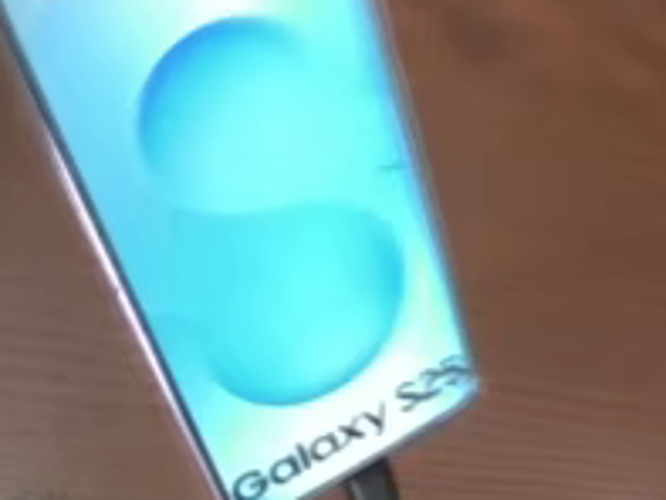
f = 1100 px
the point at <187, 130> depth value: 21.8 cm.
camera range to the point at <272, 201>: 23.3 cm.
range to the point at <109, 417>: 24.4 cm.
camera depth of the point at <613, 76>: 27.3 cm.
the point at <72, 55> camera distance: 20.2 cm.
